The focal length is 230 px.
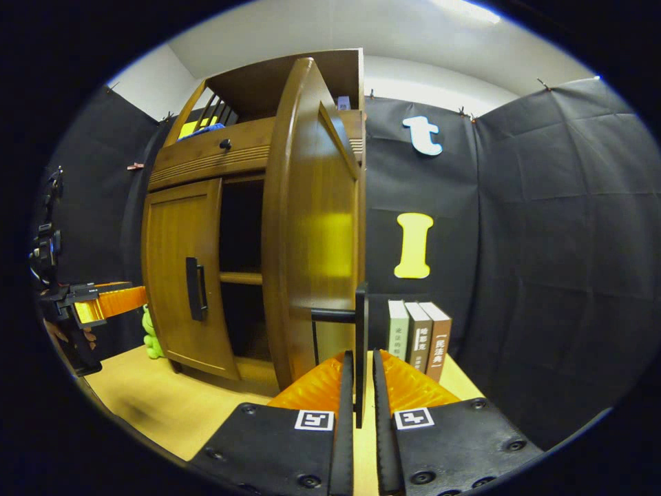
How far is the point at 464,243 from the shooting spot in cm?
90.5

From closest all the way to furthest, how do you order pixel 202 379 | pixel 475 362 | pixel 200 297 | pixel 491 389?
pixel 200 297
pixel 202 379
pixel 491 389
pixel 475 362

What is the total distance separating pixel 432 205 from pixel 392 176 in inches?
9.51

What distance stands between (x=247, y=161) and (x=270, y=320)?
385 millimetres

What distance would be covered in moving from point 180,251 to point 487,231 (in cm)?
114.5

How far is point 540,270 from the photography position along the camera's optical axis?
513 mm

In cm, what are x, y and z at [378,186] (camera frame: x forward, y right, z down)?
(94.0, 21.0, -31.6)

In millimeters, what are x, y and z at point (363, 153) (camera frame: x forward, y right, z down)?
(362, 55, -194)

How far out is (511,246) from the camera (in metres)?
0.675

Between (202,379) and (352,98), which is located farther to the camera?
(352,98)

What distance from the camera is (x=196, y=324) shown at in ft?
1.355

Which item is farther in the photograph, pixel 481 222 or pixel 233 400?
pixel 481 222

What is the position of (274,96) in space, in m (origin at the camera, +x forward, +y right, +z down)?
(0.693, -0.258, -0.710)

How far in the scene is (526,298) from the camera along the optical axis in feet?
1.845

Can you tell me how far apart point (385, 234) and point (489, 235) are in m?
0.494

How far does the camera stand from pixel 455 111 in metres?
0.902

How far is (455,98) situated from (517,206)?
0.955m

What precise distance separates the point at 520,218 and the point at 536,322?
467mm

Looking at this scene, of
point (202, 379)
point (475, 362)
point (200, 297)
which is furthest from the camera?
point (475, 362)

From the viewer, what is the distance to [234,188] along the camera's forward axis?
442 millimetres

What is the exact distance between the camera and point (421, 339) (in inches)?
16.38

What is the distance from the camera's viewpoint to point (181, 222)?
0.412 m
